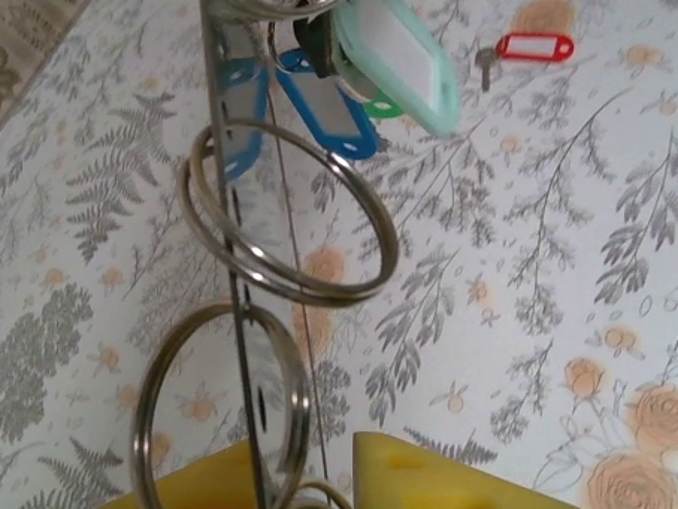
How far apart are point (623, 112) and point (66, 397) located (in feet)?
1.338

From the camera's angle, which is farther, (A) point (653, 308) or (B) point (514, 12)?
(B) point (514, 12)

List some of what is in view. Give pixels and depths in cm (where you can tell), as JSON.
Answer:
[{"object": "red key", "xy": [527, 47], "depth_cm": 38.1}, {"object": "keyring", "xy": [238, 258]}, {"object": "pale green key tag", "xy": [397, 50]}, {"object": "worktop", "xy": [674, 273], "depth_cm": 30.3}]

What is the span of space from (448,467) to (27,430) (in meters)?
0.413

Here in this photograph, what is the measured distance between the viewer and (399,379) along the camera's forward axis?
33.0 centimetres

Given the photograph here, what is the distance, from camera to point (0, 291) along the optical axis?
0.465 m

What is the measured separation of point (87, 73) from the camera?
1.763 ft

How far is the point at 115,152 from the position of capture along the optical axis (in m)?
0.481

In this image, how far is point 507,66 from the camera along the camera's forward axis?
1.259ft

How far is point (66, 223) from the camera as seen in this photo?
1.540 ft

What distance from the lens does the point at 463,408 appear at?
1.024 feet

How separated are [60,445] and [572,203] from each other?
1.192 feet

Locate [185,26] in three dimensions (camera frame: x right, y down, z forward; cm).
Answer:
(-13.8, -20.6, 51.4)

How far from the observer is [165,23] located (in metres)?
0.526

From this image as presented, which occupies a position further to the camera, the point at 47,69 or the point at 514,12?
the point at 47,69

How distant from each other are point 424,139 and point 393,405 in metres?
0.172

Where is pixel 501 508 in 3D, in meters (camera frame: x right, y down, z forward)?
(0.018, 0.029, 0.067)

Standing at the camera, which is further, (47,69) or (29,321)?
(47,69)
